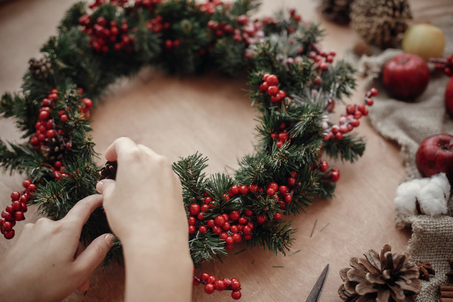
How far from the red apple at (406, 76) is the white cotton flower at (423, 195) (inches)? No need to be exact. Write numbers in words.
Six inches
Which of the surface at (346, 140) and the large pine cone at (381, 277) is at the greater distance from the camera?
The surface at (346, 140)
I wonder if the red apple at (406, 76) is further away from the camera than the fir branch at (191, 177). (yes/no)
Yes
